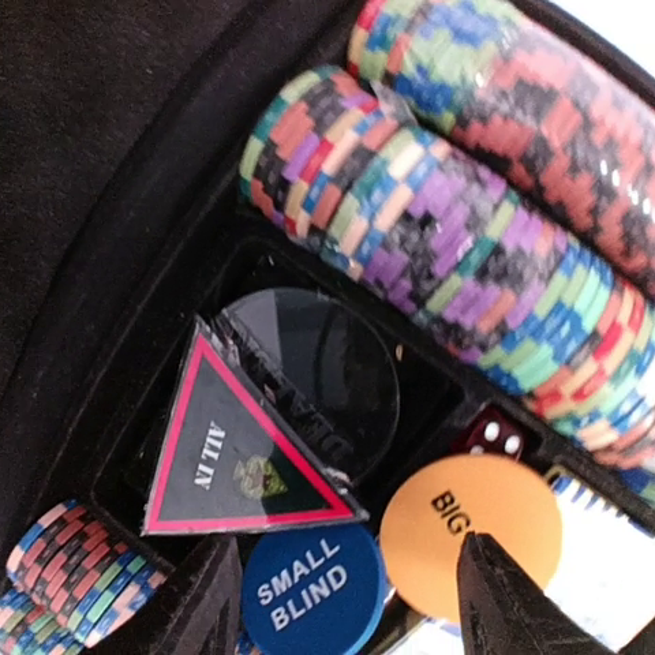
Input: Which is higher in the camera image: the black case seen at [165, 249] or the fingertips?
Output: The black case seen at [165, 249] is higher in the camera image.
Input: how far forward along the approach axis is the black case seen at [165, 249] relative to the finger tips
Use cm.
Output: Still 3.4 cm.
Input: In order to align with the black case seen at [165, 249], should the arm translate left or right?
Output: Left, I think.
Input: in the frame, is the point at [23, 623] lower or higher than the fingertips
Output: The point at [23, 623] is lower in the frame.
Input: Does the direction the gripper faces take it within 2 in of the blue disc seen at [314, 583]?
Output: yes
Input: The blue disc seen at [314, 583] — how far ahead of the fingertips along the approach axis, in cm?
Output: Approximately 0.7 cm.
